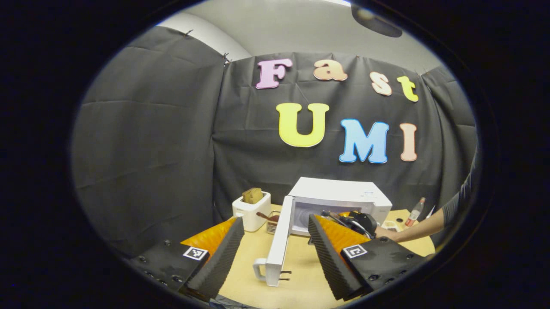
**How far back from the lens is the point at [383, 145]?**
72 cm

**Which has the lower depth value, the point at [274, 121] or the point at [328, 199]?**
The point at [328, 199]

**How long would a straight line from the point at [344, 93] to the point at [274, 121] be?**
55 cm

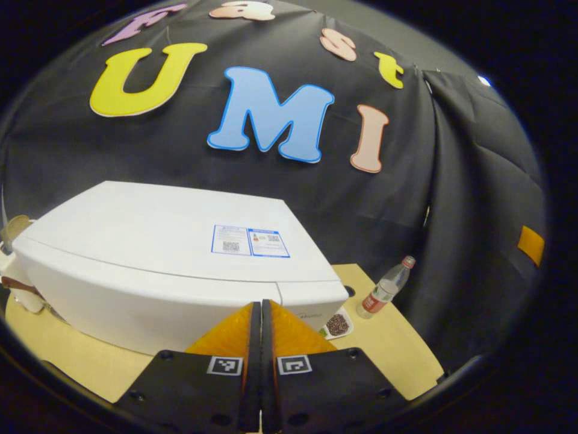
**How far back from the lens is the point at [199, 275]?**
15 cm

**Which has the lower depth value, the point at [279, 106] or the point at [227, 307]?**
The point at [227, 307]

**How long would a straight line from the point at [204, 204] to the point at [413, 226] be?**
93 cm

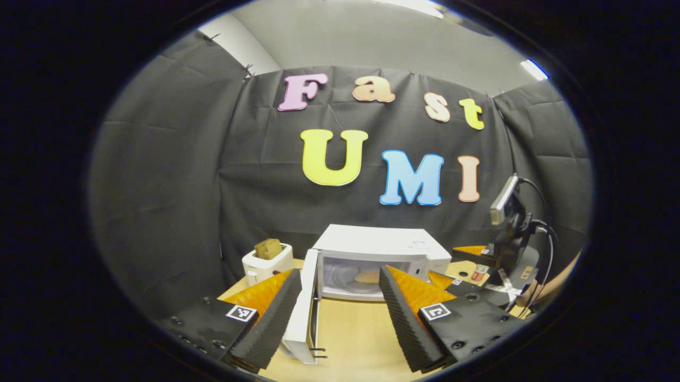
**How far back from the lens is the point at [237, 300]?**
7 cm

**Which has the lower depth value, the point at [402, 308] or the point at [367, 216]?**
The point at [402, 308]

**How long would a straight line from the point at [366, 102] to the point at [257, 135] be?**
66 cm

